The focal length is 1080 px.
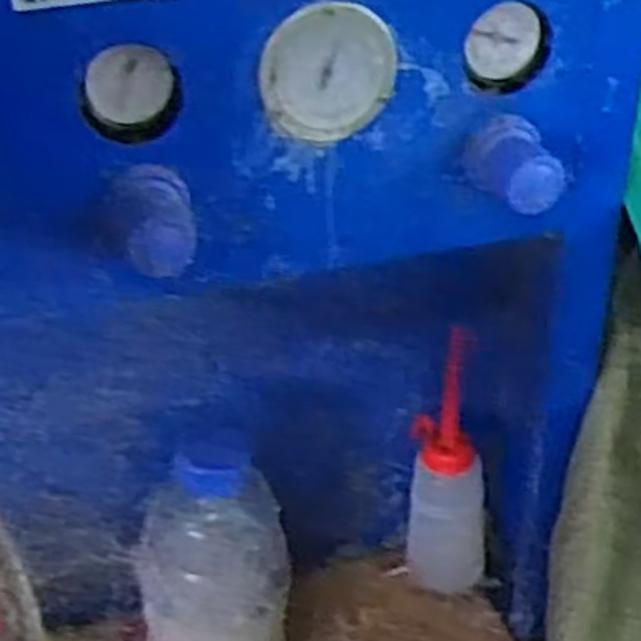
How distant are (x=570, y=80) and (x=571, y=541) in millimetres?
239

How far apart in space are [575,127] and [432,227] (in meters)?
0.08

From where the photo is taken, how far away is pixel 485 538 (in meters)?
0.71

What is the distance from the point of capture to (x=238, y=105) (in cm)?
44.6

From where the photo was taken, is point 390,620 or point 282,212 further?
point 390,620

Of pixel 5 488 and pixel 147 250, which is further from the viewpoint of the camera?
pixel 5 488

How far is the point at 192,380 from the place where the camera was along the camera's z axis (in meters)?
0.64

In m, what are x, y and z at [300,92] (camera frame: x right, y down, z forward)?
(-0.008, -0.094, 0.447)

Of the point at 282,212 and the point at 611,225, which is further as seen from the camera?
the point at 611,225

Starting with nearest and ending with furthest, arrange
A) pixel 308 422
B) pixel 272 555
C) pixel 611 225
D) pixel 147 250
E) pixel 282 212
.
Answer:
pixel 147 250, pixel 282 212, pixel 611 225, pixel 272 555, pixel 308 422

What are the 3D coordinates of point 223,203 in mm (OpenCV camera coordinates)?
(-42, -51, 467)

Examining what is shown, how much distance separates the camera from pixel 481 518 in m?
0.70

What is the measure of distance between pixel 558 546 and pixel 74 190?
315mm

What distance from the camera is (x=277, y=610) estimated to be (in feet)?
2.08

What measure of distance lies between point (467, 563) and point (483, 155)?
1.052 ft

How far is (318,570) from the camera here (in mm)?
740

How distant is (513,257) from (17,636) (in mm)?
428

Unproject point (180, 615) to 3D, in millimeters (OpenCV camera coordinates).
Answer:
(-78, 165, 599)

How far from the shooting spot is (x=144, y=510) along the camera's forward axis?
624 mm

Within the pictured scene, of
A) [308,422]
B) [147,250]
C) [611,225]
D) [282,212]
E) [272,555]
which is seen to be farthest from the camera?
[308,422]

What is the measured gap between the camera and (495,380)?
2.308 ft

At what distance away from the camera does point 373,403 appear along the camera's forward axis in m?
0.69

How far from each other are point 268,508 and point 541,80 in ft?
0.92
